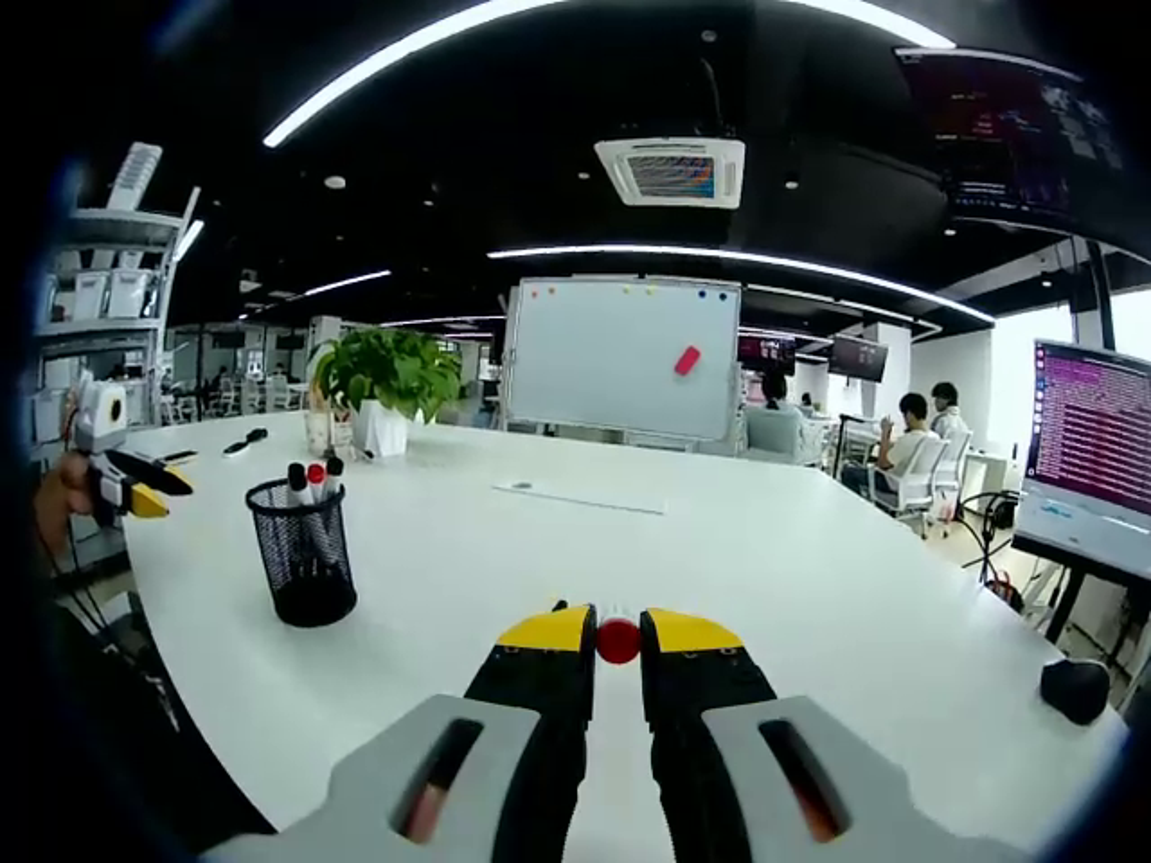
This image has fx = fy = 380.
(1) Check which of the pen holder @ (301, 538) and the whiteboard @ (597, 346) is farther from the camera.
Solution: The whiteboard
